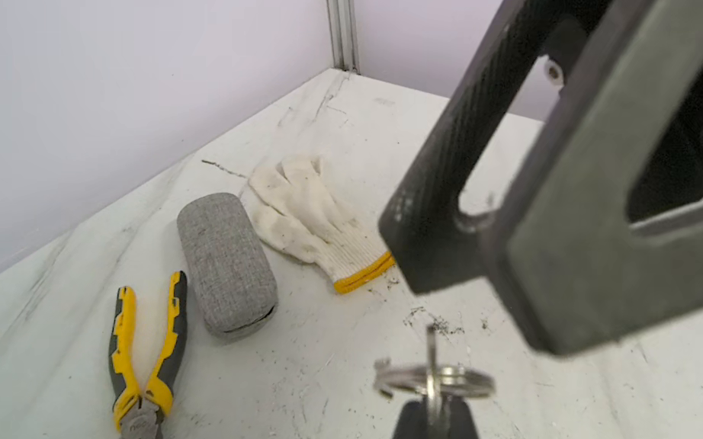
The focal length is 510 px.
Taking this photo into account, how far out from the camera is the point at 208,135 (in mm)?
705

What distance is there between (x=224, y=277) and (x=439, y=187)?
369 millimetres

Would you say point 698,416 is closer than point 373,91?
Yes

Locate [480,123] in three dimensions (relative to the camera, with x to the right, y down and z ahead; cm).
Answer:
(2.6, -1.8, 9.7)

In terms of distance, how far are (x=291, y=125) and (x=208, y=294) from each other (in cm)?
30.9

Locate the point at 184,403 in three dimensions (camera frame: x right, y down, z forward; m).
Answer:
(-0.111, 0.117, 0.409)

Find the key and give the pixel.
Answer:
[431, 354]

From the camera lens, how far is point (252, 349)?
43.4 cm

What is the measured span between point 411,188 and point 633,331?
0.047 meters

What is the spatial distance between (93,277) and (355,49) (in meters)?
0.515

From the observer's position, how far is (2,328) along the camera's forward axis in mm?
483

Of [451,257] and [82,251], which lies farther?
[82,251]

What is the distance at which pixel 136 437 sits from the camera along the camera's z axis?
37.6 cm

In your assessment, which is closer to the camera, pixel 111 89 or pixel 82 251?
pixel 82 251

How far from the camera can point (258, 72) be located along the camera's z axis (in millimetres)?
738

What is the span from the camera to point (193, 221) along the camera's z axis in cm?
50.3

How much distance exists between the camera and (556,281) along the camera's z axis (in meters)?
0.055

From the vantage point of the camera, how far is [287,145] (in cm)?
65.4
